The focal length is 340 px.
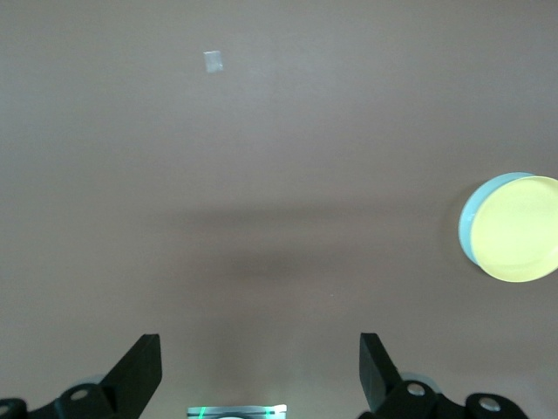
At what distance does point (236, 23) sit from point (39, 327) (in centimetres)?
64.4

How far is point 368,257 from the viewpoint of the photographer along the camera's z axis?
1.991ft

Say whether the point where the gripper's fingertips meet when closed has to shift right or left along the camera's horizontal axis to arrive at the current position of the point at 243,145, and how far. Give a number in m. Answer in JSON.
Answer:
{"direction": "left", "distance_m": 0.052}

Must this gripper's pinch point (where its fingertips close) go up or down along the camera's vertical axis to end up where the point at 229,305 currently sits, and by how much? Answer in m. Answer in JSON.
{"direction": "down", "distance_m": 0.109}

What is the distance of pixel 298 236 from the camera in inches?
23.37

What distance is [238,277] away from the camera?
610 millimetres

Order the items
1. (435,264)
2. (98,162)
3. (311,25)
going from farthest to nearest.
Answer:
(435,264) → (98,162) → (311,25)

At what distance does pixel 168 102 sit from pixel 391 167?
0.377 m

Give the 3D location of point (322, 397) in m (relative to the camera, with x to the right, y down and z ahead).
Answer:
(0.082, 0.375, 0.683)

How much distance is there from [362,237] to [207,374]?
15.96 inches

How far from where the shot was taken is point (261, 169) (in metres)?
0.562

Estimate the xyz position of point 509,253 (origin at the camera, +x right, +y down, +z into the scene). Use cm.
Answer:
(40.5, 7.2, 59.5)

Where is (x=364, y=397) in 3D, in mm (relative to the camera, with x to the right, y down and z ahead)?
(170, 377, 686)

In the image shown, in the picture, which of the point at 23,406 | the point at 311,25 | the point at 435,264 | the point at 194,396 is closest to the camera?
the point at 23,406

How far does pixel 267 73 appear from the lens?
0.525 m

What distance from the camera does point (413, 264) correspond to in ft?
2.013

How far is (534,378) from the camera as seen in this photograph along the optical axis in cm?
68.2

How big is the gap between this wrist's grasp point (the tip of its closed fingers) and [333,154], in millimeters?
436

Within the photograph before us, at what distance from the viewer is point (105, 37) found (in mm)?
506

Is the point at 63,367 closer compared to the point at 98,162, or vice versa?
the point at 98,162

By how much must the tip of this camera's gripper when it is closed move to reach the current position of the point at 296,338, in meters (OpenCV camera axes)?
(0.039, 0.177, 0.482)

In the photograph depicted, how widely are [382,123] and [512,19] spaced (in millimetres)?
243

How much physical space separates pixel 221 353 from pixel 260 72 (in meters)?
0.512

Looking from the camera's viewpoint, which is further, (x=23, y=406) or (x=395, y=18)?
(x=395, y=18)

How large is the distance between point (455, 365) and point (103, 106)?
80.1 cm

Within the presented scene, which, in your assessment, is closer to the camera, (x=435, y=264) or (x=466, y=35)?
(x=466, y=35)

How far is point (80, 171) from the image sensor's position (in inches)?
21.90
